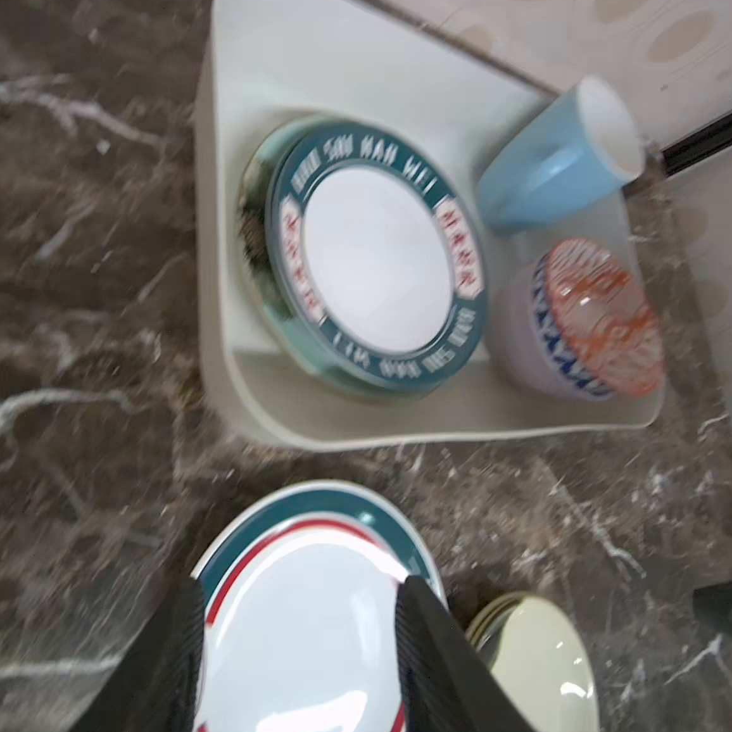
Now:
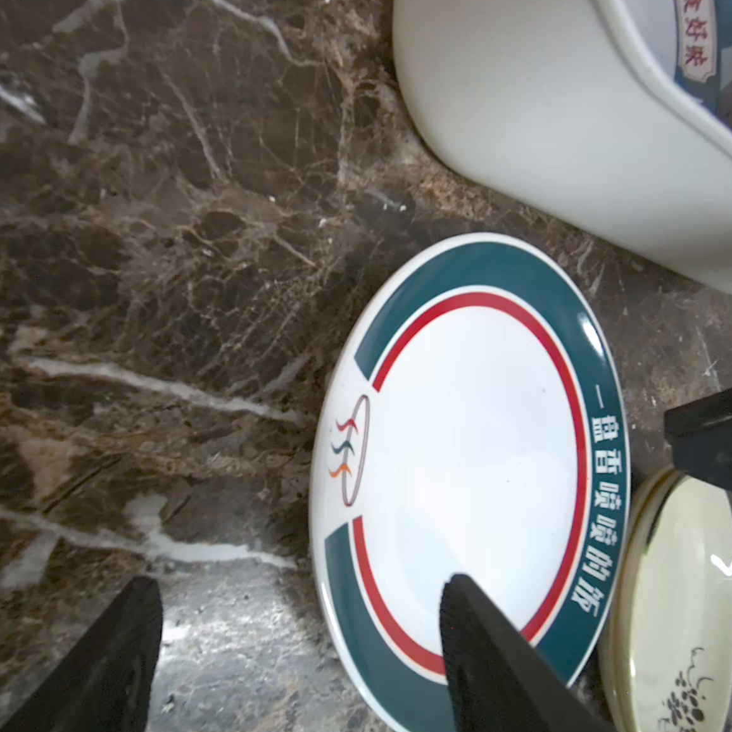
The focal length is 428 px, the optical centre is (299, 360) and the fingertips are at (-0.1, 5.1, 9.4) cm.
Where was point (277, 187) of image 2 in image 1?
[128, 499]
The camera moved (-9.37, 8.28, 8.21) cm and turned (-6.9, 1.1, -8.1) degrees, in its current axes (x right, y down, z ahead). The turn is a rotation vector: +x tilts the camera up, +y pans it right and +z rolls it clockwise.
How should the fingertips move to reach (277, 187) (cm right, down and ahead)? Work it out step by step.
In image 1: (128, 499)
Lens distortion: small, but non-square pixels can throw off triangulation
Estimated depth ≈ 14.5 cm
Right of the camera ≈ -0.7 cm
Down from the camera ≈ -5.5 cm
From the fingertips = (right, down, depth) − fingertips = (-0.7, -5.5, 14.5) − (-0.1, 5.1, 9.4) = (-0.6, -10.6, 5.1) cm
Between the fingers? no
